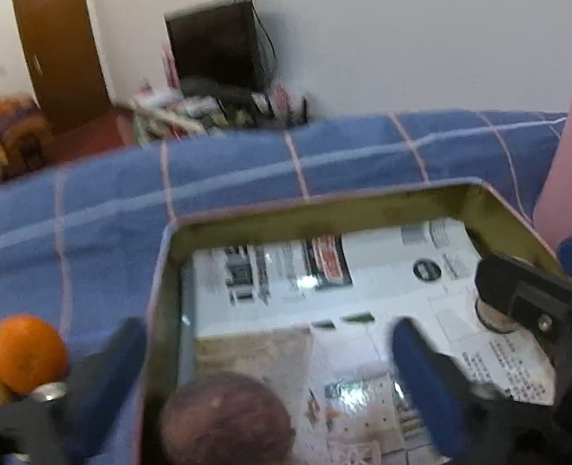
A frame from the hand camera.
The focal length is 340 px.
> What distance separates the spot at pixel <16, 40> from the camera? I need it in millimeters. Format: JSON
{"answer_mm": 2434}
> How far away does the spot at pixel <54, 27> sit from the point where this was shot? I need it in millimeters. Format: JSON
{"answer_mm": 2688}
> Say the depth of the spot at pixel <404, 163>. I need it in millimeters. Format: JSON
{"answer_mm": 226}
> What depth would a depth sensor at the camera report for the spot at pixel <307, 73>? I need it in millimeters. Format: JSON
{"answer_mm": 1308}
